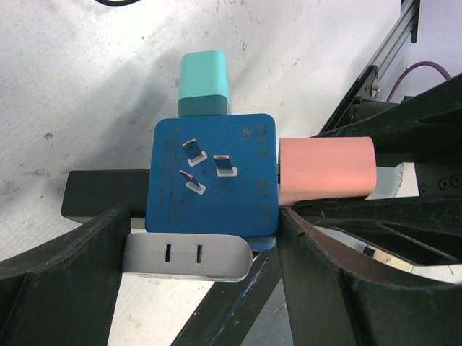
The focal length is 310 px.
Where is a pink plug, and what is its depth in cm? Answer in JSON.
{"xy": [324, 169], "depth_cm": 14.2}
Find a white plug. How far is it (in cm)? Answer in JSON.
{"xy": [186, 256], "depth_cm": 12.4}
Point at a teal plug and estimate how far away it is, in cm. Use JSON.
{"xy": [203, 83], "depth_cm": 16.5}
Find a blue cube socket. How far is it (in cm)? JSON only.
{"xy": [212, 173], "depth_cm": 14.3}
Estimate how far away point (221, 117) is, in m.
0.152
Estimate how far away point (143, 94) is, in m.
0.201
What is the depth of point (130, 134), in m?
0.202
